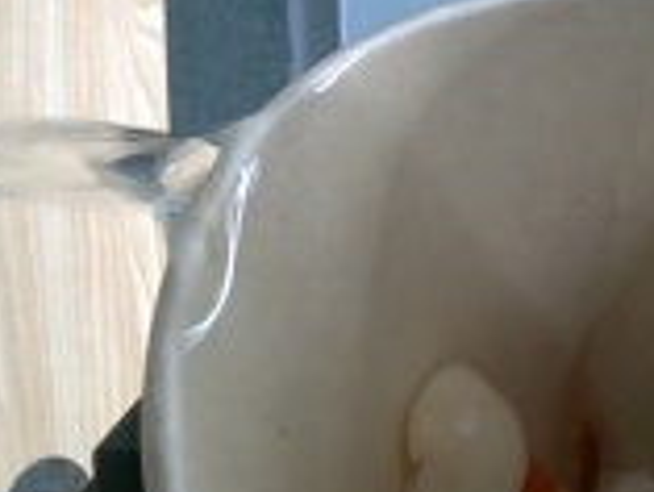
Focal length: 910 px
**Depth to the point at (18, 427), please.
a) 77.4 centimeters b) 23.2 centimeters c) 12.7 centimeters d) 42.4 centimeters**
d

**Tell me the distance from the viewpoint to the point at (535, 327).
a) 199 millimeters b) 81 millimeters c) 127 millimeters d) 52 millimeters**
c

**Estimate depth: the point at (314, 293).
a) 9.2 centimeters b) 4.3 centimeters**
a

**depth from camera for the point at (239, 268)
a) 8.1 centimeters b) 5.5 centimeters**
a

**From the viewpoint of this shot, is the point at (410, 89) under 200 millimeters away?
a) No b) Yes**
b

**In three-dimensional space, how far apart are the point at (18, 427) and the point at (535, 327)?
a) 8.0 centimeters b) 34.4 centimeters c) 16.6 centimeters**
b

